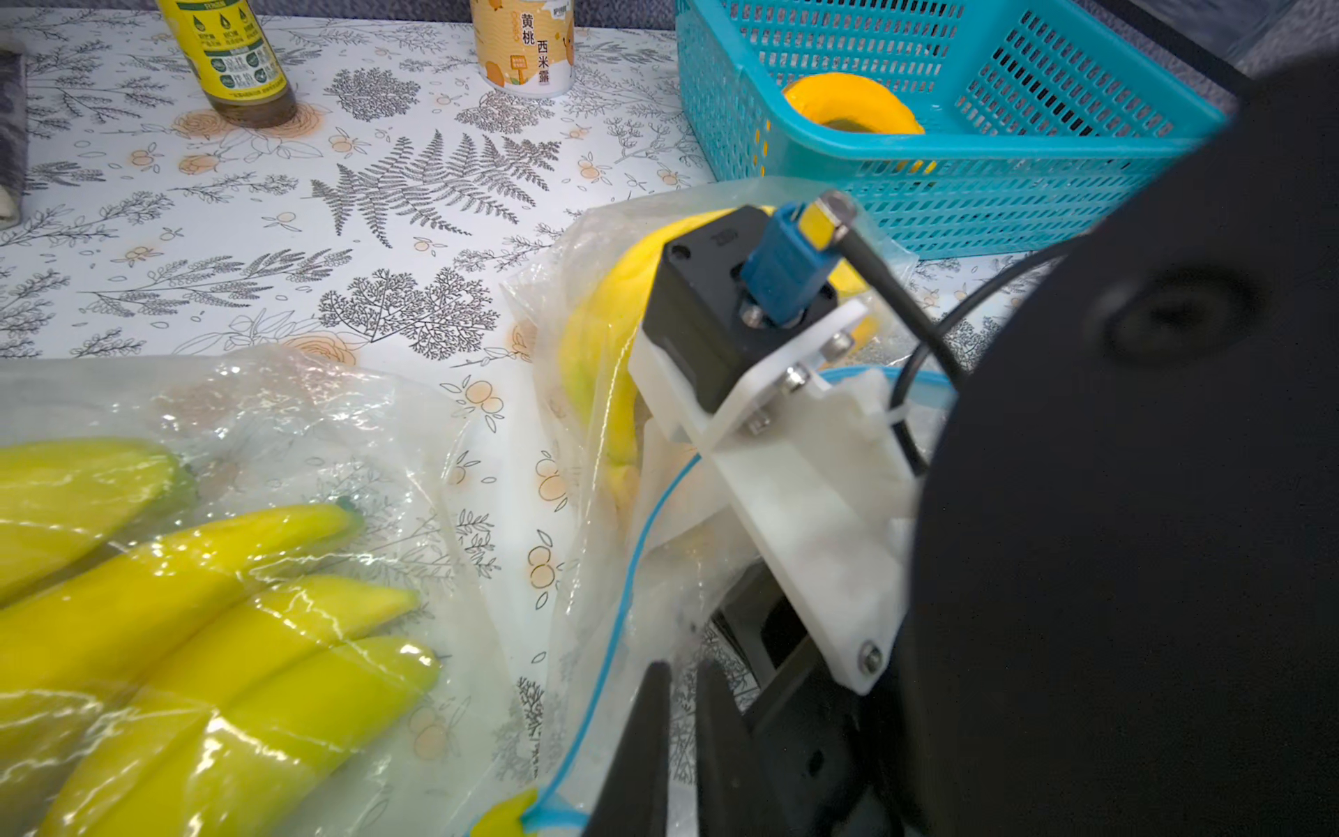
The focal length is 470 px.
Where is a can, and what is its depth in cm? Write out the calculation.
Pixel: (525, 44)
Endpoints: (477, 49), (574, 49)
Apparent size = 574 - 477 = 97 px
Physical size ≈ 7.0 cm
Distance from the camera = focal length · physical size / apparent size = 470 · 7.0 / 97 = 33.9 cm
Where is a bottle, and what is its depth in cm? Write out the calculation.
Pixel: (232, 65)
Endpoints: (196, 74), (266, 37)
Apparent size = √((266 - 196)² + (74 - 37)²) = 79 px
Physical size ≈ 4.2 cm
Distance from the camera = focal length · physical size / apparent size = 470 · 4.2 / 79 = 25.0 cm
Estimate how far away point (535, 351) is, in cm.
24.9
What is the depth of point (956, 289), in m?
0.340
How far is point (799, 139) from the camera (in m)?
0.207
